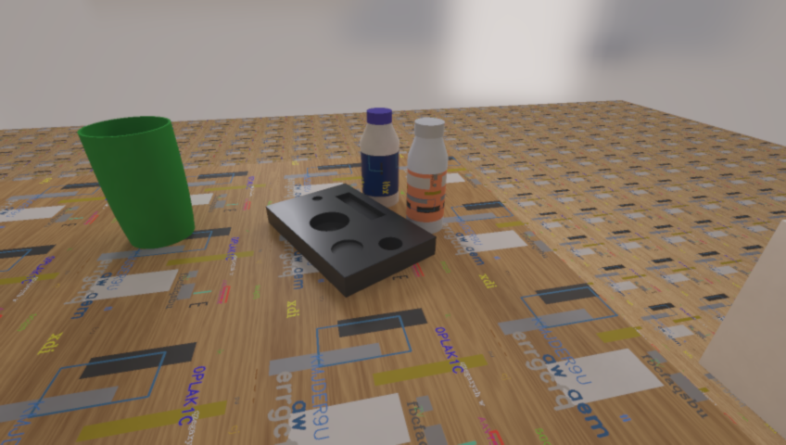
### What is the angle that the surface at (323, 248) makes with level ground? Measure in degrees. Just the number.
1

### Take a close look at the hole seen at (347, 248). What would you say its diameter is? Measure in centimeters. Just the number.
3

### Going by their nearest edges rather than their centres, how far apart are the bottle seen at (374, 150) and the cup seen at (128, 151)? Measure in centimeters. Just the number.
19

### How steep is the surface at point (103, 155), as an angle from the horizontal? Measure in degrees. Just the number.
90

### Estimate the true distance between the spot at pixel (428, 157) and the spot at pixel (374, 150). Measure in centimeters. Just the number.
8

